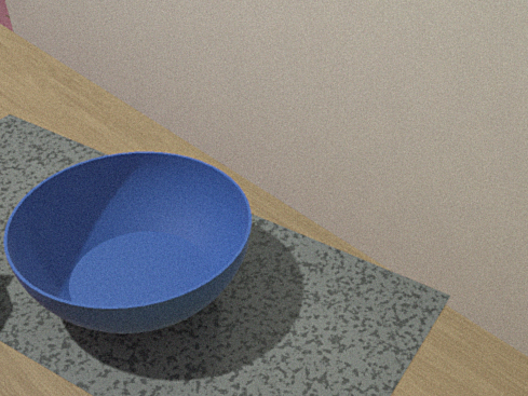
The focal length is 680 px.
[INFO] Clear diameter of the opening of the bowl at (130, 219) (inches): 7.4
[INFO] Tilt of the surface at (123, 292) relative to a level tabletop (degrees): 0
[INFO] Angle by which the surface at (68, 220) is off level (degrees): 56
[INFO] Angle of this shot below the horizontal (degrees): 38
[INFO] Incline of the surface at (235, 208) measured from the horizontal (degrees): 73
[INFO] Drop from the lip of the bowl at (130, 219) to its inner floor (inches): 2.5
